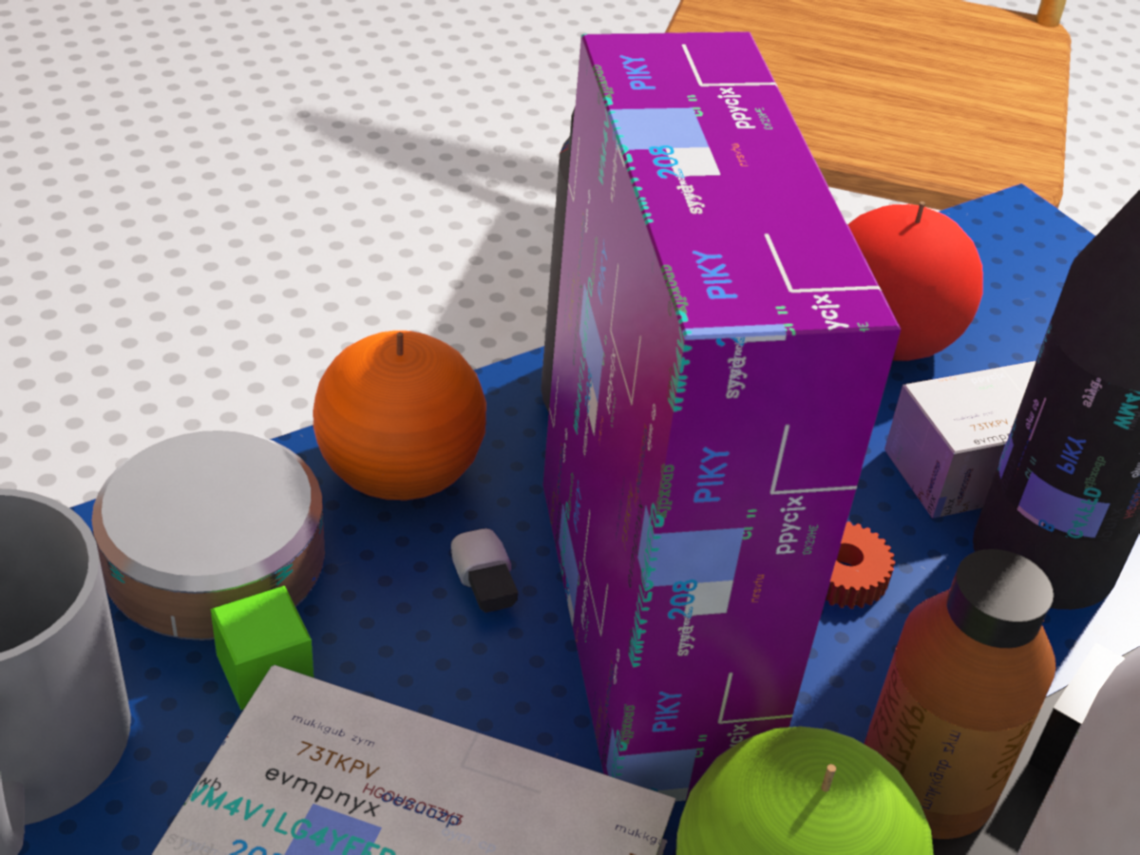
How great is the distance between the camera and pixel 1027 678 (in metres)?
0.477

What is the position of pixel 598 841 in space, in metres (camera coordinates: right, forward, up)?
(0.009, 0.485, -0.132)

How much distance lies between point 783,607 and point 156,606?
23.3cm

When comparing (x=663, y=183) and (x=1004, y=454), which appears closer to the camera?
(x=663, y=183)

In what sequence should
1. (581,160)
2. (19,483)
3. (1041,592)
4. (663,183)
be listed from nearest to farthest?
1. (663,183)
2. (1041,592)
3. (581,160)
4. (19,483)

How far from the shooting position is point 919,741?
1.633 feet

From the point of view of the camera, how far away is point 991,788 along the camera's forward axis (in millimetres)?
509

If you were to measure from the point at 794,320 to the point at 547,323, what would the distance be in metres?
0.264

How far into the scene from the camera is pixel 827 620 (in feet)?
1.952

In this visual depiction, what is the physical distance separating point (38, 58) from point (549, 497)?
2.070m

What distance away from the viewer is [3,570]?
1.716ft

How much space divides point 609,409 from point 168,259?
5.488 ft

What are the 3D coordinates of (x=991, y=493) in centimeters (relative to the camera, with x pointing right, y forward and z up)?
(17.0, 61.2, -2.7)

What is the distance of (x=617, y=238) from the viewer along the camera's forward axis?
1.507 feet

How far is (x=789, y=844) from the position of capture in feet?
1.441

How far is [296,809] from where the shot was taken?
0.485m

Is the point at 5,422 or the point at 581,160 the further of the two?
the point at 5,422
